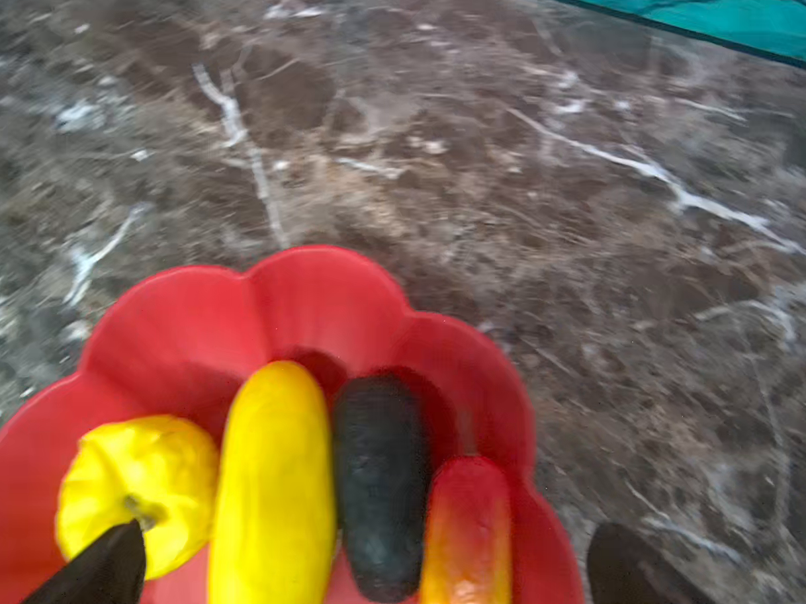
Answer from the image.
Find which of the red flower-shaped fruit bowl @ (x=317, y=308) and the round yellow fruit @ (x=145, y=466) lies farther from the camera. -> red flower-shaped fruit bowl
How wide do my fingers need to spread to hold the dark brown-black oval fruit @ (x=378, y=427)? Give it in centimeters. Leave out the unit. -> 4.0
